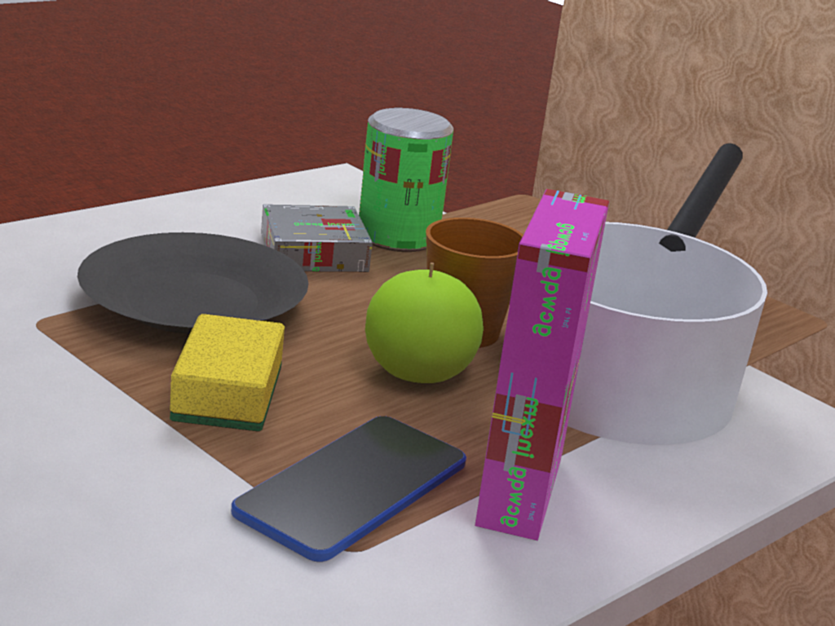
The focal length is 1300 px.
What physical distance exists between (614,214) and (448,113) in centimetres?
326.5

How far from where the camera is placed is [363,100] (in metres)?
4.72

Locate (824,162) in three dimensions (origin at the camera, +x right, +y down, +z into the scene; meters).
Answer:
(0.399, -0.147, 1.274)

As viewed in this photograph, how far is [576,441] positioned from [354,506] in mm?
186

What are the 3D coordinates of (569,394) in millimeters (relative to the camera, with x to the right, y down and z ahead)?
(91, 49, 779)

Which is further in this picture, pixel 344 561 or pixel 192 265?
pixel 192 265

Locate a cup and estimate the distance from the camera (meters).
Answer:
(475,269), 0.945 meters

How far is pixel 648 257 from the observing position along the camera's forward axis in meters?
1.00

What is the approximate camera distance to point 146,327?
0.96 metres

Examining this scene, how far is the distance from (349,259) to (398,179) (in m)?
0.08

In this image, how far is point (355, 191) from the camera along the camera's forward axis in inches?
49.81

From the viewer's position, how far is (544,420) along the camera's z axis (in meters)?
0.73

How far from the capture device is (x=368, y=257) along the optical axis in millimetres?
1085

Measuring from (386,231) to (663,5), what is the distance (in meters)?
0.46

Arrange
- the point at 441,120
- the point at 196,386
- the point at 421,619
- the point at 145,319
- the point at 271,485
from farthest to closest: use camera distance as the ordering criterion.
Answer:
the point at 441,120 > the point at 145,319 > the point at 196,386 > the point at 271,485 > the point at 421,619

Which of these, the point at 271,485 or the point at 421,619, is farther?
the point at 271,485

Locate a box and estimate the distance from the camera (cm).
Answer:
(318, 236), 107.5 cm

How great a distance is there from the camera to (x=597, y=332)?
0.86 m

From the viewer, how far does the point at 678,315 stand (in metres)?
1.00
